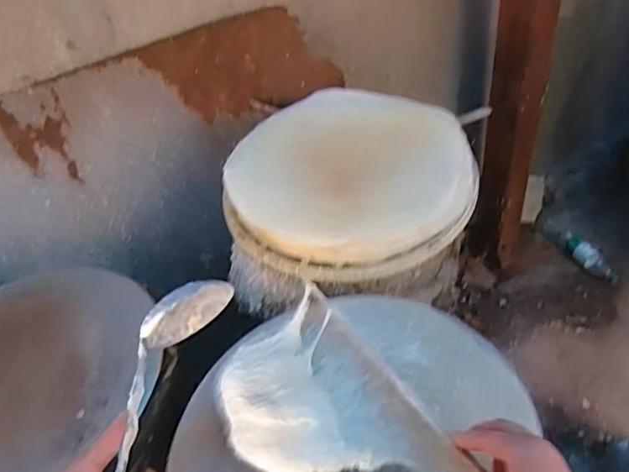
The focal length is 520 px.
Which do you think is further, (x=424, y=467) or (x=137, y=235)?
(x=137, y=235)

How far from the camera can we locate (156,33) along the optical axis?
3.148 ft

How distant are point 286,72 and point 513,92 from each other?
0.630m

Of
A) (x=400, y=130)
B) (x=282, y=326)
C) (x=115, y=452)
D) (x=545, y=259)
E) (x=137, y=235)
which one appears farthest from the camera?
(x=545, y=259)

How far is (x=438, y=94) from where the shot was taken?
1.397 meters

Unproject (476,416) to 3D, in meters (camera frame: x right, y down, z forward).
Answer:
(0.167, 0.185, 0.520)

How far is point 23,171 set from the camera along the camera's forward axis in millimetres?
965

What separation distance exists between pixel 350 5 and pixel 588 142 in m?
1.172

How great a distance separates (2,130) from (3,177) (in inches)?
3.34

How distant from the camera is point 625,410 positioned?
1.334 m

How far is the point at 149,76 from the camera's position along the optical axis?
3.206 ft

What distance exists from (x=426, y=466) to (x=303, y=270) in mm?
326

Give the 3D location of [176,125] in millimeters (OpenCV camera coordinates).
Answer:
(-271, -219, 1047)

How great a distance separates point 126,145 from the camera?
1.029m

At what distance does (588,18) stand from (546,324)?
3.370ft

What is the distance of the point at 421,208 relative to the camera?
0.720 m

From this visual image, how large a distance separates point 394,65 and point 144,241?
2.412 feet

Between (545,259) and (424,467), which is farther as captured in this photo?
(545,259)

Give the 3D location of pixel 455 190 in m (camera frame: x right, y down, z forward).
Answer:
(0.208, -0.067, 0.748)

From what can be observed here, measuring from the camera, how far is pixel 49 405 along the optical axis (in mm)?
604

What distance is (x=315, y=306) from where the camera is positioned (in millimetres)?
644

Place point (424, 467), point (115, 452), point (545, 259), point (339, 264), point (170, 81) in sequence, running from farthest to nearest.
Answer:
point (545, 259)
point (170, 81)
point (339, 264)
point (424, 467)
point (115, 452)
